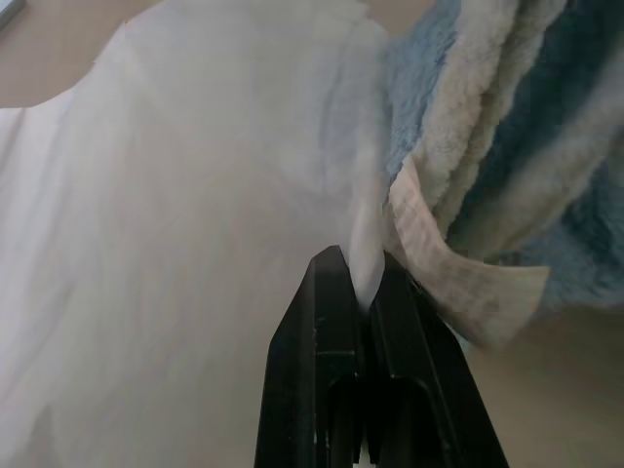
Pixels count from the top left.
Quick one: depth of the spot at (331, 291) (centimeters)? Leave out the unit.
6.6
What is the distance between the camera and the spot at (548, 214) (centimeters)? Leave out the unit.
7.4
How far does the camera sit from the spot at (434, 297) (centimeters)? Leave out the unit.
7.0
